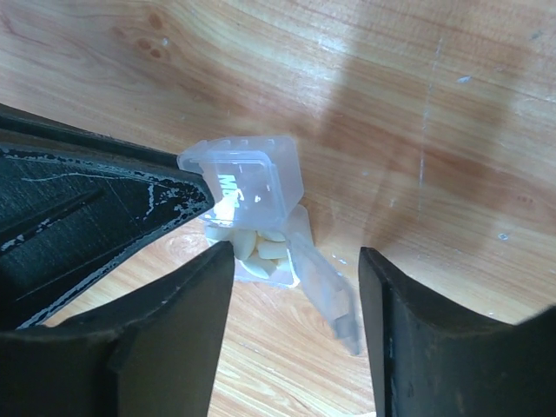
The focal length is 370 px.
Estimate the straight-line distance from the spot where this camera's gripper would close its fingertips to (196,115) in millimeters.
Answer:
67

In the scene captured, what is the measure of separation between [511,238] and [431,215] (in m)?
0.03

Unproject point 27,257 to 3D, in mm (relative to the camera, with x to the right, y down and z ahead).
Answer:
(-71, 14, 112)

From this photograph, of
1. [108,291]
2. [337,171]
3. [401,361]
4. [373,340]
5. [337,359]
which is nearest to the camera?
[401,361]

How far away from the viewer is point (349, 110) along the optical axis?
0.12m

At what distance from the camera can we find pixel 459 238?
5.14 inches

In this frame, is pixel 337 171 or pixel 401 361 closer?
pixel 401 361

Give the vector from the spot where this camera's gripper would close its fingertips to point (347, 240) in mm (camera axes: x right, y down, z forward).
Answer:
(22, -4, 3)

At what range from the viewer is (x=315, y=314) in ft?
0.60

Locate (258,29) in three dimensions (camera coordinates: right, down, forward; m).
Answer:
(-0.006, -0.059, 0.123)

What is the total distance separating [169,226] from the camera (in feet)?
0.43

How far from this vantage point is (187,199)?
0.423 feet

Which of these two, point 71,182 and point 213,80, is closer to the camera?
point 71,182

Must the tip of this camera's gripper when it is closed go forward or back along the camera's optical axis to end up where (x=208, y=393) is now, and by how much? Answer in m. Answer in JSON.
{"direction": "back", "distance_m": 0.029}

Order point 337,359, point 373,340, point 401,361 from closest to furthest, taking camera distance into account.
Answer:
point 401,361 < point 373,340 < point 337,359

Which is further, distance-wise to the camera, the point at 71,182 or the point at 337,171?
the point at 337,171

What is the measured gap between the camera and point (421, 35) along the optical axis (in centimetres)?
10.3

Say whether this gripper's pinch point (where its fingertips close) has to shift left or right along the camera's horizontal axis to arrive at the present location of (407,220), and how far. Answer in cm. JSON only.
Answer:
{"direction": "right", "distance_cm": 4.1}

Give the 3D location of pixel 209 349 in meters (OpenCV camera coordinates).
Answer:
(-0.021, 0.044, 0.120)

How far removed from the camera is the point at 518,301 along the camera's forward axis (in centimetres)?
13.3

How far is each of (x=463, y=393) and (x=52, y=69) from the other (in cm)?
19.5

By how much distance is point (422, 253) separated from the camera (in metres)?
0.14

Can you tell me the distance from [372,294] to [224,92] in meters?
0.09

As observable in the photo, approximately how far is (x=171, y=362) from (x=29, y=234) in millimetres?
57

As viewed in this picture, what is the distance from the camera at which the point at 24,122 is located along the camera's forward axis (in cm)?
12.4

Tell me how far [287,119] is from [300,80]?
15 mm

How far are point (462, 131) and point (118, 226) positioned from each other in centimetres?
11.2
